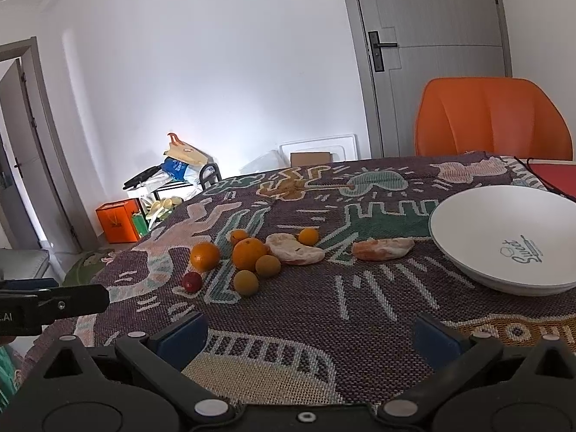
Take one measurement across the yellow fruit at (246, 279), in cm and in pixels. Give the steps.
Physical span ≈ 2.8 cm
Edge pixels: (246, 270), (246, 296)
Span in the image = 296 - 270 = 26 px
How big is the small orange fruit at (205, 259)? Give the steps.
Physical span ≈ 3.7 cm
Edge pixels: (205, 242), (205, 271)
Span in the image = 271 - 242 = 29 px
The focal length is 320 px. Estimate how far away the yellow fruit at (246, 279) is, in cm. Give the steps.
Distance = focal length * physical span / span in the image = 320 * 2.8 / 26 = 34.5 cm
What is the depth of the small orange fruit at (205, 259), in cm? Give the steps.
Distance = focal length * physical span / span in the image = 320 * 3.7 / 29 = 40.8 cm
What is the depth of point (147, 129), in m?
2.067
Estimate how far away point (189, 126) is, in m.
1.995
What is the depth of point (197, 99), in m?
1.887
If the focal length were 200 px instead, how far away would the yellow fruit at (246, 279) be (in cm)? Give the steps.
Distance = focal length * physical span / span in the image = 200 * 2.8 / 26 = 21.5 cm
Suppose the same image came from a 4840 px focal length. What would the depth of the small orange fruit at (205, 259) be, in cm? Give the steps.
Distance = focal length * physical span / span in the image = 4840 * 3.7 / 29 = 617.5 cm
